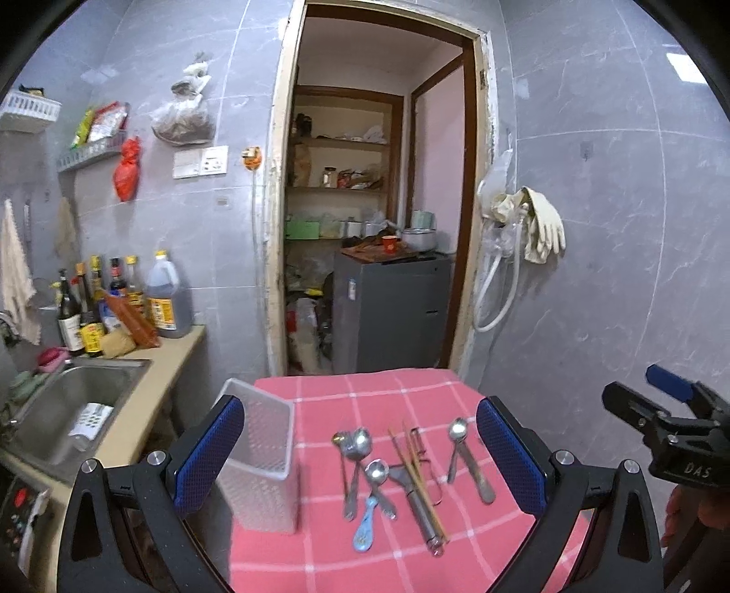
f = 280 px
What distance separates the blue-handled spoon at pixel x=366, y=524 from the camera?
A: 286 millimetres
B: 588 millimetres
A
Which of the white perforated utensil holder at pixel x=262, y=456 and the doorway at pixel x=374, y=205 is at the greater distance from the camera?
A: the white perforated utensil holder
B: the doorway
B
depth of the grey cabinet at pixel x=392, y=310
A: 893 millimetres
B: 1338 millimetres
B
How far away does the pink checked cloth at pixel x=388, y=392 sit from the point where this was shot?
A: 1177 millimetres
B: 538 millimetres
C: 5636 millimetres
D: 2576 millimetres
B
Depth-wise, pixel x=334, y=366 or the peeler at pixel x=418, y=440: which comes first?
A: pixel x=334, y=366
B: the peeler at pixel x=418, y=440
B
